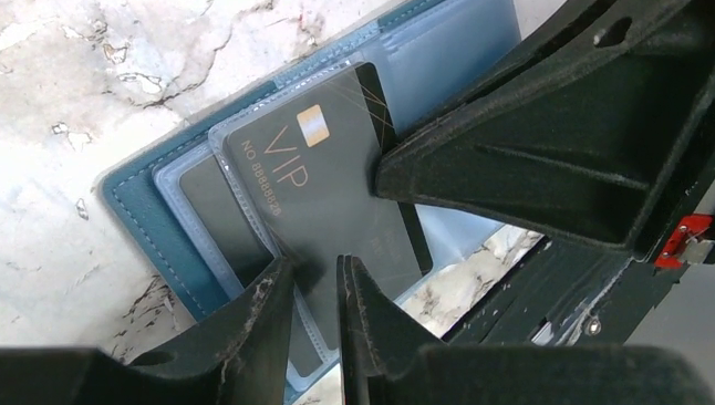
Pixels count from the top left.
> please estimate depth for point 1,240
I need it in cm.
~11.4 cm
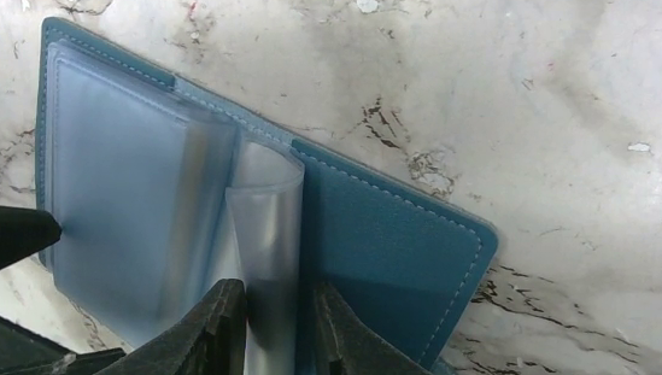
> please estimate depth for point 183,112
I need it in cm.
~14.8 cm
